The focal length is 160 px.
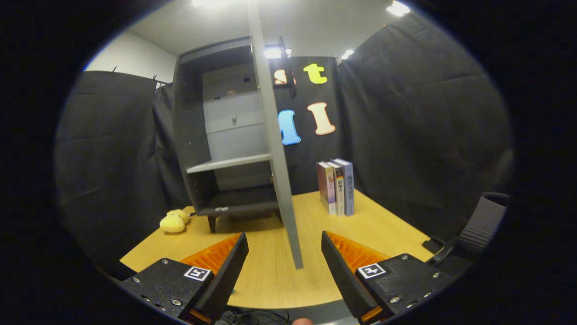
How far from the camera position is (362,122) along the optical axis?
108.3 centimetres

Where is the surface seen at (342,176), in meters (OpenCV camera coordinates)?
(0.193, 0.054, 0.541)

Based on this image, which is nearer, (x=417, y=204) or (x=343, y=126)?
(x=417, y=204)

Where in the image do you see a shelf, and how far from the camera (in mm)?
(228, 163), 497 mm

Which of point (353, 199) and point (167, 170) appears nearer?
point (353, 199)

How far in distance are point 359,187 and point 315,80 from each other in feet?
3.49

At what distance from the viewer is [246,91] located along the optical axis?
73.2cm

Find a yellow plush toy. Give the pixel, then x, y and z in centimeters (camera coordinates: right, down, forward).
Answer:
[174, 221], at (-51.1, 29.7, 52.6)

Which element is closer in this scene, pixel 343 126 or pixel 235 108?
pixel 235 108

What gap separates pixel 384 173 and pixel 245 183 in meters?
0.89

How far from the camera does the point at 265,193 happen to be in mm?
637

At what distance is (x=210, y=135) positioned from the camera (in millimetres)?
723

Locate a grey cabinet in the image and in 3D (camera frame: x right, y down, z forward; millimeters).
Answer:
(200, 133), at (-411, -162, 648)

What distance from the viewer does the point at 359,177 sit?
3.781ft

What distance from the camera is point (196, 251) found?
0.40 metres

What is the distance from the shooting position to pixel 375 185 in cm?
101.0

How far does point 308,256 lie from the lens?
0.36 meters

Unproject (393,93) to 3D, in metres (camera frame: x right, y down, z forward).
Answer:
(0.660, -0.505, 0.741)

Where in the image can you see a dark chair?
(479,227)

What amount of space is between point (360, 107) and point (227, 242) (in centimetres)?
125.8

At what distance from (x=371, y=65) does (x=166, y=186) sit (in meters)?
1.81

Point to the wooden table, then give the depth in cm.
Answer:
(388, 229), 40.3 cm
